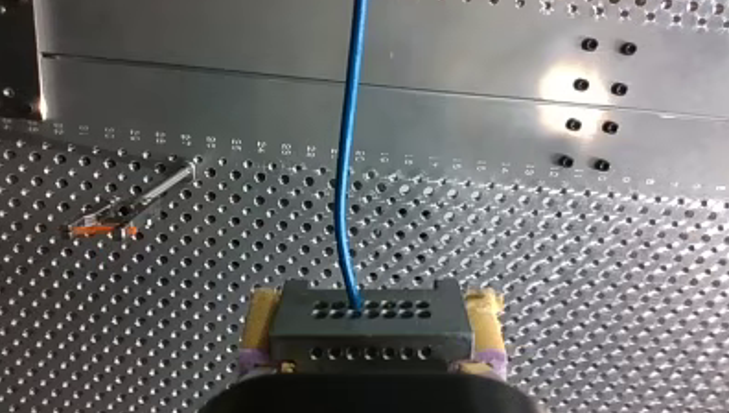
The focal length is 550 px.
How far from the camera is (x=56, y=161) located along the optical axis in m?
0.452

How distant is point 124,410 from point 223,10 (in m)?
0.369

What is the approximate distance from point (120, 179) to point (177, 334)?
0.479 ft

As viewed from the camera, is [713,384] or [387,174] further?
[713,384]

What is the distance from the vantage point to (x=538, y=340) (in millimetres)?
498

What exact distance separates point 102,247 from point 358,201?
0.221m

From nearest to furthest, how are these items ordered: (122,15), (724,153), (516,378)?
(122,15) < (724,153) < (516,378)

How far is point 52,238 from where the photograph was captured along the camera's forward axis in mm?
470

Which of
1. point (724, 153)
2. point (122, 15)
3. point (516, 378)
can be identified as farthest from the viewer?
point (516, 378)

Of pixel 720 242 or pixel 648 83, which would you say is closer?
pixel 648 83

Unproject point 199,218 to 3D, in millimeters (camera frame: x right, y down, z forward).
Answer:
(-138, 10, 465)

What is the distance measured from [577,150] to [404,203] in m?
0.146

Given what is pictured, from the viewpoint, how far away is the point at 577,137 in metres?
0.448

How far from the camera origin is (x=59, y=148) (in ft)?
1.472

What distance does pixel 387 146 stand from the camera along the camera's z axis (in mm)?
450

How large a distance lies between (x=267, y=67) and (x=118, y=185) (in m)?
0.157

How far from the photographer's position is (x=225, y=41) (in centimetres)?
42.8

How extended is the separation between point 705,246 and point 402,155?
27.3 centimetres

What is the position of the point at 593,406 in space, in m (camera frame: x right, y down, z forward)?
(0.216, 0.188, 0.517)

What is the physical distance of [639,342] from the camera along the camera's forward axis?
19.62 inches

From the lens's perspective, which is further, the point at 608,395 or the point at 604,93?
the point at 608,395

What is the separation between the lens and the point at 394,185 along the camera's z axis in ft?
1.504

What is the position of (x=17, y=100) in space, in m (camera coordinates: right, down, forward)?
(-0.268, -0.082, 0.434)
